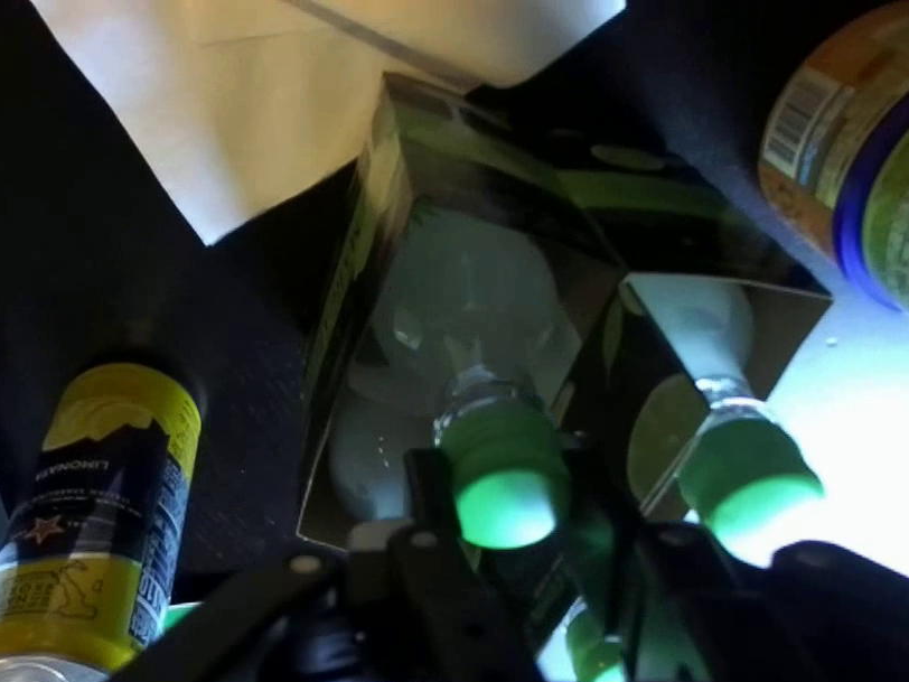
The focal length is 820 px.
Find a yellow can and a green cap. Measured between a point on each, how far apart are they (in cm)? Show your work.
Yellow can: pixel (85, 538), depth ~ 24.9 cm
Green cap: pixel (505, 493), depth ~ 15.4 cm
Gap in the image plane ~ 11.3 cm
Depth gap = 24.9 - 15.4 = 9.5 cm
Total distance = sqrt(gap in the image plane**2 + depth gap**2) = sqrt(11.3**2 + 9.5**2) = 14.8 cm
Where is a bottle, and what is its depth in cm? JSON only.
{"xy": [483, 386], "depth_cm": 17.4}
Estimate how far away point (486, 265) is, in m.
0.19
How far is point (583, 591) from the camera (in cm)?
15.5
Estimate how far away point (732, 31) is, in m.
0.27
